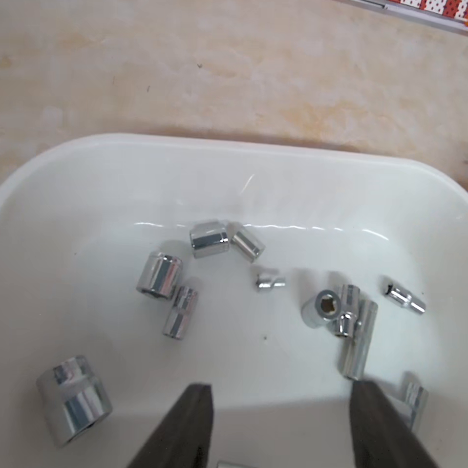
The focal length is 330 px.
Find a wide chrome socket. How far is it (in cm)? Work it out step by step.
Position in the image: (74, 396)
Edges: (53, 367), (87, 429)
Span in the image = √((87 − 53)² + (429 − 367)²) = 71 px
Actual span ≈ 3.0 cm
Depth = focal length × actual span / span in the image = 330 × 3.0 / 71 = 13.9 cm
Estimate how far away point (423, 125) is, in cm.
31.2
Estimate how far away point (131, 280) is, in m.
0.19
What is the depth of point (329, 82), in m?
0.31
